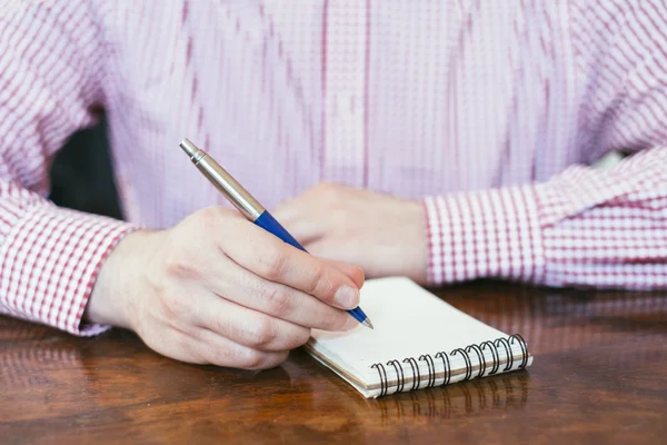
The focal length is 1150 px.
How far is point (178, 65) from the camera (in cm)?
79.7
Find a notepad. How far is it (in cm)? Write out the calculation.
Position in the image: (415, 344)
Edge pixels: (310, 339), (526, 346)
Size in pixels = √((526 - 310)² + (346 - 339)²) = 216 px
Physical size ≈ 10.1 cm
Depth = focal length × physical size / size in pixels = 1150 × 10.1 / 216 = 53.8 cm
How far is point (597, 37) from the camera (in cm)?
77.1
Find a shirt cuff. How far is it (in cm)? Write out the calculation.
Position in the image: (485, 236)
Edge pixels: (428, 239), (540, 231)
Size in pixels = √((540 - 428)² + (239 - 231)²) = 112 px
Physical size ≈ 6.6 cm
Depth = focal length × physical size / size in pixels = 1150 × 6.6 / 112 = 67.8 cm
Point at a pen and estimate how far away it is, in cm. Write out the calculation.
Position in the image: (247, 205)
Edge pixels: (182, 140), (371, 325)
Size in pixels = √((371 - 182)² + (325 - 140)²) = 264 px
Physical size ≈ 12.5 cm
Depth = focal length × physical size / size in pixels = 1150 × 12.5 / 264 = 54.5 cm
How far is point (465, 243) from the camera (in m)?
0.67
